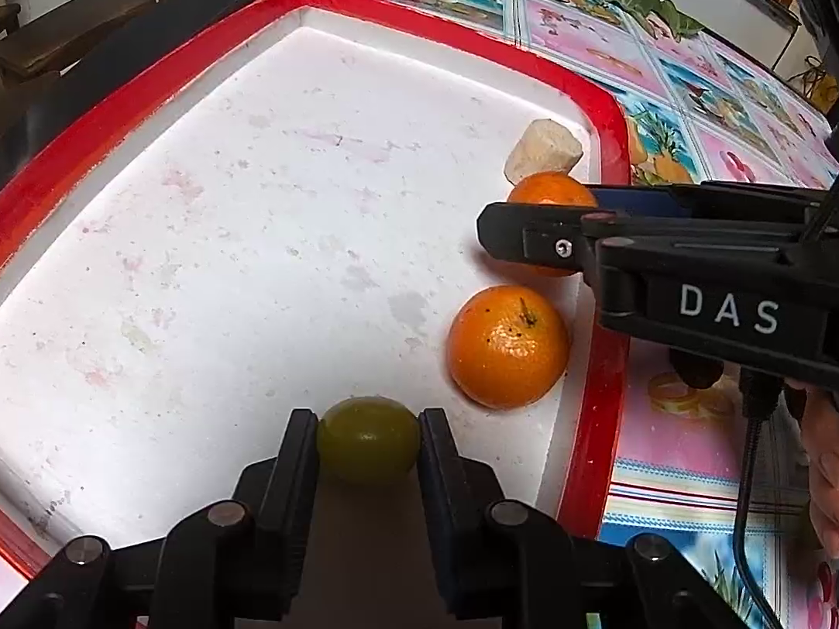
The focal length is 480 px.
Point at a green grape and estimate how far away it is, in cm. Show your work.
Position in the image: (366, 439)
Edge pixels: (368, 396), (368, 486)
Size in the image = 486 - 396 = 90 px
Real size ≈ 2.2 cm
Distance = focal length × real size / size in the image = 480 × 2.2 / 90 = 11.7 cm
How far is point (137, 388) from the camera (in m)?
0.130
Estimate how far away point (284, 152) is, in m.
0.194
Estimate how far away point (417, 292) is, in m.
0.163
